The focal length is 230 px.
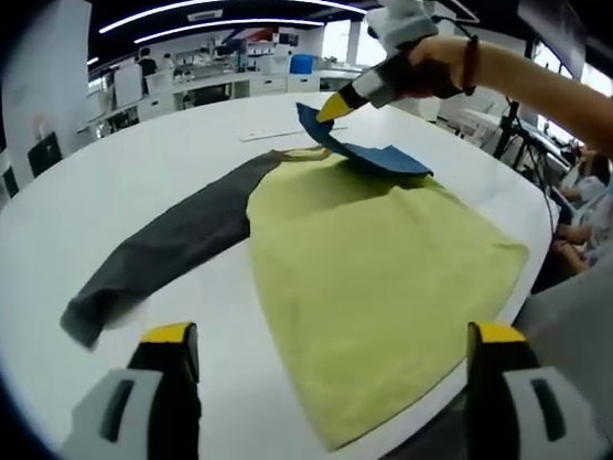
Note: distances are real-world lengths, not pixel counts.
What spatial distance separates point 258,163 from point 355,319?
0.319 m

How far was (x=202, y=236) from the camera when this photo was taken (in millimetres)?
268

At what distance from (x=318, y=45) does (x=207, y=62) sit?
3244mm

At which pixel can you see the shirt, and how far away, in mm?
(375,256), 254 mm

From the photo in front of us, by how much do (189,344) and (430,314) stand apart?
20.9 centimetres

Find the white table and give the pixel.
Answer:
(99, 179)

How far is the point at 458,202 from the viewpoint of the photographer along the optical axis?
345 millimetres

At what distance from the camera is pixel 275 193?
33.4 cm

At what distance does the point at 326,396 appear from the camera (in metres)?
0.145

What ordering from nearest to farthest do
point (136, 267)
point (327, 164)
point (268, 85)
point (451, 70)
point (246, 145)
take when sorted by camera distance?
point (451, 70)
point (136, 267)
point (327, 164)
point (246, 145)
point (268, 85)

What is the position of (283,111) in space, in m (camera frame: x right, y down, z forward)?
(-0.085, -0.402, 0.724)

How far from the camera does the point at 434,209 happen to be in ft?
1.076

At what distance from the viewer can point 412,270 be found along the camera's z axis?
238 mm

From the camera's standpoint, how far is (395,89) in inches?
7.95

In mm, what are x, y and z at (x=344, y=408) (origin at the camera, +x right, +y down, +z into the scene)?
(25, 136, 137)

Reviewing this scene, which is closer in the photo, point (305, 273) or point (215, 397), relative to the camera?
point (215, 397)

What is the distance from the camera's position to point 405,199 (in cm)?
34.2

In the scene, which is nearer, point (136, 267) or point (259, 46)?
point (136, 267)

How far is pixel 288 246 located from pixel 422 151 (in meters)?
0.461
